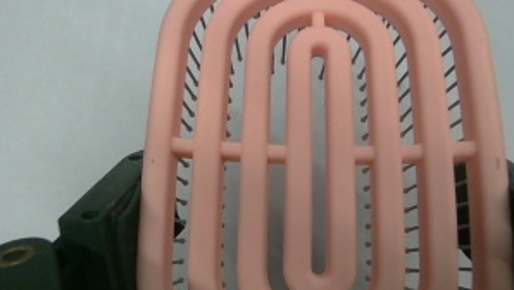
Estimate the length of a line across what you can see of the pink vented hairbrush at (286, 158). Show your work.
Real size ≈ 6.7 cm
Opposite edges: (144, 158), (504, 158)
Apparent size = 504 − 144 = 360 px
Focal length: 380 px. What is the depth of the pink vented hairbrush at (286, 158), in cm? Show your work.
Depth = focal length × real size / apparent size = 380 × 6.7 / 360 = 7.1 cm
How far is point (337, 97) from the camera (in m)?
0.08
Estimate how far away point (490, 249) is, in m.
0.07
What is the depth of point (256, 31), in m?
0.08
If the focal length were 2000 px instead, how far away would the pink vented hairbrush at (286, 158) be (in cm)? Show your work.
Depth = focal length × real size / apparent size = 2000 × 6.7 / 360 = 37.2 cm
